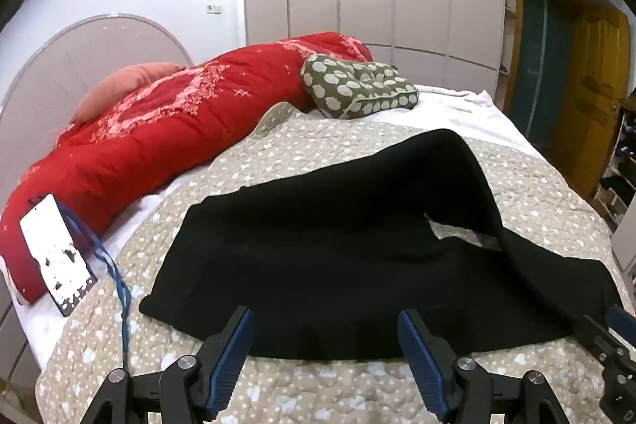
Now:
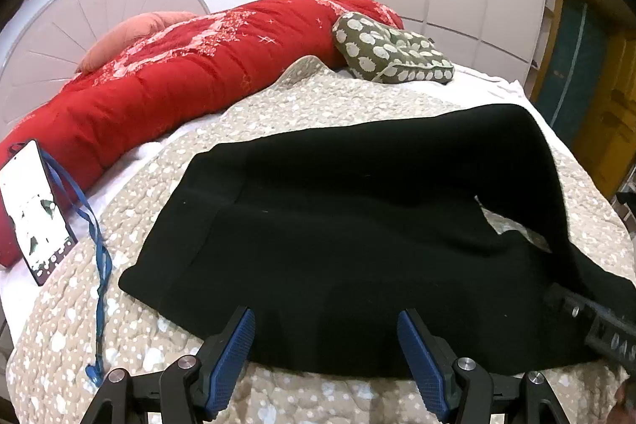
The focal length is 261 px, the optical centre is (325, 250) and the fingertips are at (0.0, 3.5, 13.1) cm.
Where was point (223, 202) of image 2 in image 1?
[214, 244]
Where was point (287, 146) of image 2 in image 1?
[261, 195]
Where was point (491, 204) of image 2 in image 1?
[440, 217]
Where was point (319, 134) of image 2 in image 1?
[286, 183]
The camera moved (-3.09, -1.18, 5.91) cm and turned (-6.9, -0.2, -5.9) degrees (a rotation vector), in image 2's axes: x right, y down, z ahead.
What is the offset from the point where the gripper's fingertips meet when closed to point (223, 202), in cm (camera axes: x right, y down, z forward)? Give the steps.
In image 1: (214, 244)
Lens distortion: small
Corrected for the turn = (214, 244) rotated by (6.9, 0.2, 5.9) degrees = (217, 201)
Disparity in x = 217 − 223 = -6 px, too small to triangulate
Estimated depth ≈ 19.9 cm
Right of the camera ≈ -8.3 cm
Down from the camera ≈ -3.9 cm
From the fingertips = (right, down, depth) − fingertips = (-8.3, -3.9, 19.9) − (0.0, 3.5, 13.1) = (-8.3, -7.4, 6.8) cm
Between the fingers? no
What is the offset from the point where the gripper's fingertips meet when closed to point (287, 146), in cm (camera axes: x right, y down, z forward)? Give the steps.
In image 1: (261, 195)
Lens distortion: too large to triangulate
Estimated depth ≈ 20.0 cm
Right of the camera ≈ -3.1 cm
Down from the camera ≈ -8.6 cm
From the fingertips = (right, down, depth) − fingertips = (-3.1, -8.6, 20.0) − (0.0, 3.5, 13.1) = (-3.1, -12.1, 6.9) cm
Between the fingers? no
